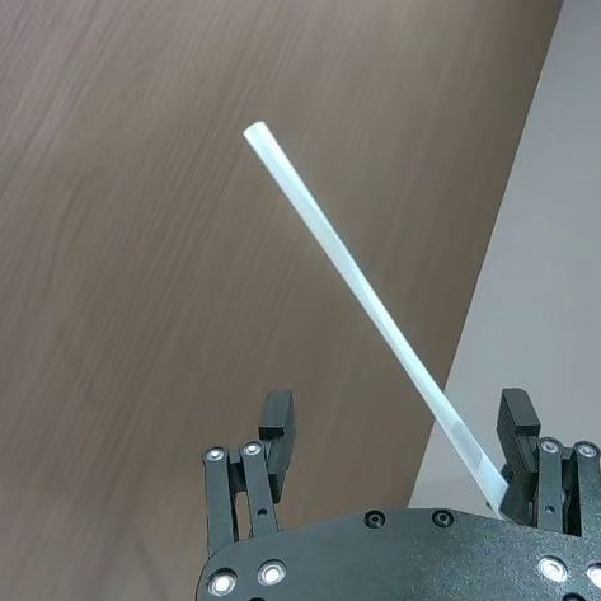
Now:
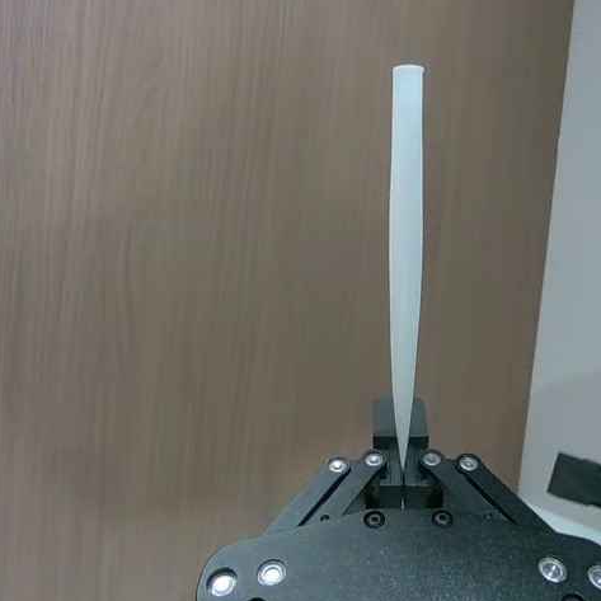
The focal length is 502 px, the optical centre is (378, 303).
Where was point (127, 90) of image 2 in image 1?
[125, 62]
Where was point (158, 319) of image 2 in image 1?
[77, 279]
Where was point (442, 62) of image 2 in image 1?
[403, 151]
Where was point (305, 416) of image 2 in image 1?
[193, 432]
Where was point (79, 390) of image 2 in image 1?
out of view
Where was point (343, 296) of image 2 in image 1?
[264, 324]
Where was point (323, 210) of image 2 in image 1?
[268, 236]
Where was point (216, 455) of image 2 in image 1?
[88, 443]
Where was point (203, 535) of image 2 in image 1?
[41, 533]
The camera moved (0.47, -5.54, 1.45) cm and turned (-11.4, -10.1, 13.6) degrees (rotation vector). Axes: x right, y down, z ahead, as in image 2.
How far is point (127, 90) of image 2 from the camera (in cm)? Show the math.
Same point in image 1: (125, 62)
Lens distortion: small
Without the rotation = (125, 62) rotated by (11.4, 10.1, -13.6) degrees = (146, 14)
Parallax in y = 14 - 90 = -76 px
Pixels from centre = 14 - 303 = -289 px
Depth = (focal length · move down - pixels from centre · move ahead) / parallax = (502 · (-5.54) - (-289) · 1.45) / (-76) = (-2781.08 - (-419.05)) / (-76) = -2362.03 / (-76) = 31.1 cm
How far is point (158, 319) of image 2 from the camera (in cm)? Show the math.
Same point in image 1: (77, 279)
Lens distortion: small
Without the rotation = (77, 279) rotated by (11.4, 10.1, -13.6) degrees = (174, 241)
Parallax in y = 241 - 319 = -78 px
Pixels from centre = 241 - 303 = -62 px
Depth = (focal length · move down - pixels from centre · move ahead) / parallax = (502 · (-5.54) - (-62) · 1.45) / (-78) = (-2781.08 - (-89.9)) / (-78) = -2691.18 / (-78) = 34.5 cm
